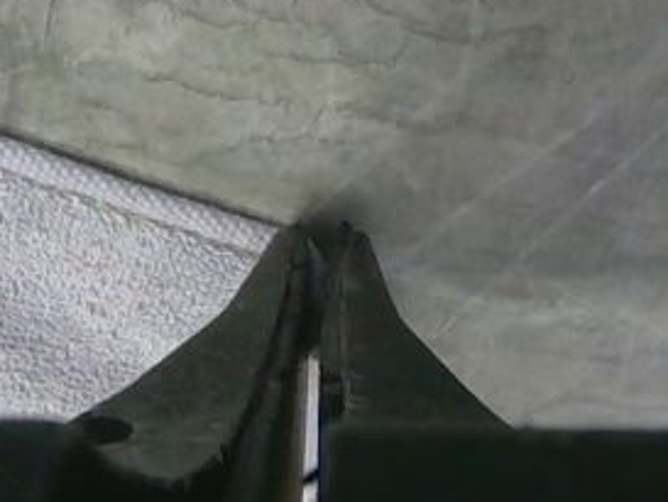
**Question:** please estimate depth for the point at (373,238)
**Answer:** 15.1 centimetres

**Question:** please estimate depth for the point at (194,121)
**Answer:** 13.9 centimetres

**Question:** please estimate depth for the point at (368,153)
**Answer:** 14.0 centimetres

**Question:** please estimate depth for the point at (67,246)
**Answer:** 15.5 centimetres

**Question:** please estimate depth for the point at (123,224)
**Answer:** 15.1 centimetres

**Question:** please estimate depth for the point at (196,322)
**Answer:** 16.4 centimetres

